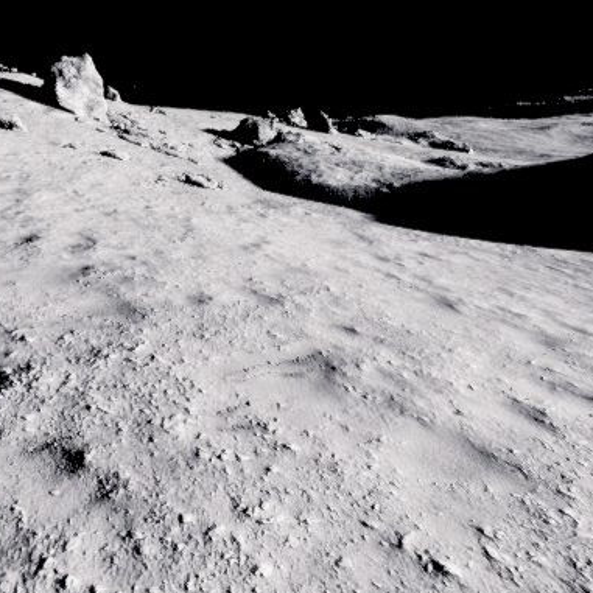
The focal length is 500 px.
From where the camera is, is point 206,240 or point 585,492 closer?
point 585,492

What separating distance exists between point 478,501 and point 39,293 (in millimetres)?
5344

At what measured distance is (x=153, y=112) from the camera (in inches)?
1514

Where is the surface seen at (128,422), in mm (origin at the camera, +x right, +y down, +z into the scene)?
(-1272, 952, 3540)

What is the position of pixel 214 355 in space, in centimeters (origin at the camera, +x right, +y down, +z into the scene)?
(-86, 62, 502)

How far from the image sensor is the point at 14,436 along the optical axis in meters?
3.13

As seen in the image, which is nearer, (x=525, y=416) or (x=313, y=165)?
(x=525, y=416)

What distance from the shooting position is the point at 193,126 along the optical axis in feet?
129

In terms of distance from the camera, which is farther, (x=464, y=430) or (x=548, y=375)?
(x=548, y=375)

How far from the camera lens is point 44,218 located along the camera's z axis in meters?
10.7

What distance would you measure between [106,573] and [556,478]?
329 centimetres

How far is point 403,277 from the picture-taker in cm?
1055

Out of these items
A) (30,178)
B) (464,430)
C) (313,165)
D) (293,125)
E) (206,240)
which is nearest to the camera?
(464,430)

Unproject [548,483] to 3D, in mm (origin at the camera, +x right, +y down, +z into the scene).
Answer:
(1829, 1391, 3772)

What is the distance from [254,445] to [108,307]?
3.23 m

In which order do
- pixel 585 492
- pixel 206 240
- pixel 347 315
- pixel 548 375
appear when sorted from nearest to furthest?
pixel 585 492 < pixel 548 375 < pixel 347 315 < pixel 206 240

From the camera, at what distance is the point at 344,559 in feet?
8.63

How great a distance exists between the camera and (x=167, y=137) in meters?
30.6

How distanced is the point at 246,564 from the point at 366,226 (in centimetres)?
1806

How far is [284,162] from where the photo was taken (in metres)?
28.4

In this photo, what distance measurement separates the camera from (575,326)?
8.63m

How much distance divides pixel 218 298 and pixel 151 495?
14.2 feet

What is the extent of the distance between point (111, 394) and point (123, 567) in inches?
71.6
